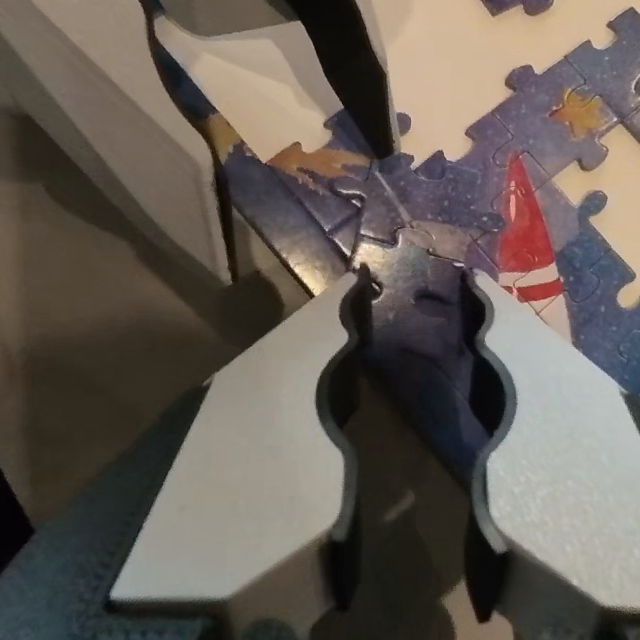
Quick one: depth of the spot at <379, 460>? Round it. Answer in a sentence. Answer: The spot at <379, 460> sits 15 cm from the camera.
Compare the spot at <275, 483> with the spot at <497, 167>: which one is closer to the camera? Answer in a sentence. Answer: The nearer to the camera, of the spot at <275, 483> and the spot at <497, 167>, is the spot at <275, 483>.
Is the spot at <248, 442> or the spot at <284, 34> the nearer one? Answer in a sentence. Answer: Checking the spot at <248, 442> against the spot at <284, 34>, the one with less depth is the spot at <248, 442>.
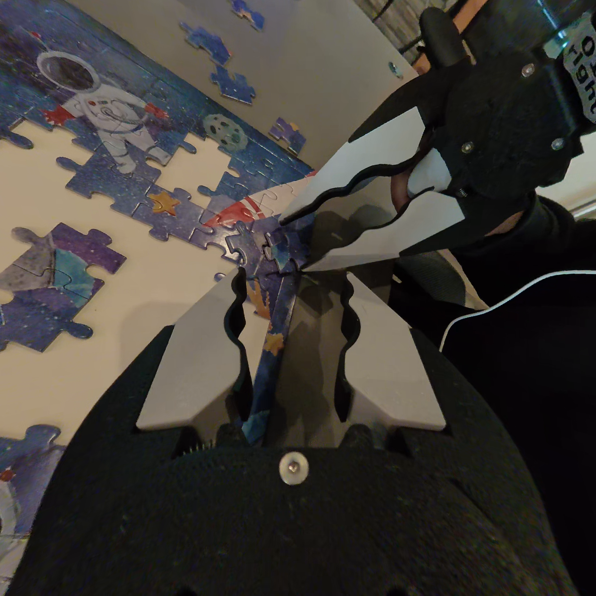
Quick one: depth of the spot at <365, 442>? Round it. Answer in a sentence. Answer: The spot at <365, 442> sits 6 cm from the camera.
Compare the spot at <507, 23> with the spot at <265, 7>: which one is closer to the camera? Answer in a sentence. Answer: The nearer to the camera, of the spot at <507, 23> and the spot at <265, 7>, is the spot at <265, 7>.
Is the spot at <126, 182> or the spot at <2, 386> the nearer one? Answer in a sentence. Answer: Checking the spot at <126, 182> against the spot at <2, 386>, the one with less depth is the spot at <2, 386>.
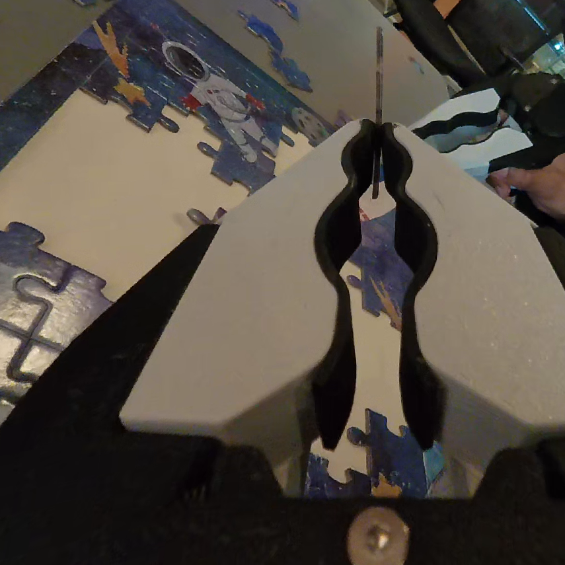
Quick one: depth of the spot at <411, 454>? Round it. Answer in a sentence. Answer: The spot at <411, 454> sits 23 cm from the camera.
Compare the spot at <367, 278> with the spot at <136, 401>: which one is closer to the camera? Answer in a sentence. Answer: The nearer to the camera, of the spot at <367, 278> and the spot at <136, 401>, is the spot at <136, 401>.
Is the spot at <274, 270> or the spot at <228, 156> the nearer one? Answer in a sentence. Answer: Checking the spot at <274, 270> against the spot at <228, 156>, the one with less depth is the spot at <274, 270>.
